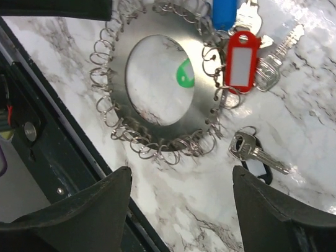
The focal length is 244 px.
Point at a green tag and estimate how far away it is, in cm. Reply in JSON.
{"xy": [186, 74], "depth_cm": 22.3}
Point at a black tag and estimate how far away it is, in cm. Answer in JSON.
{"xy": [257, 169], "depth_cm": 20.9}
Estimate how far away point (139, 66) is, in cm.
25.0
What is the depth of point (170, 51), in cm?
22.8
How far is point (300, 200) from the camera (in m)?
0.198
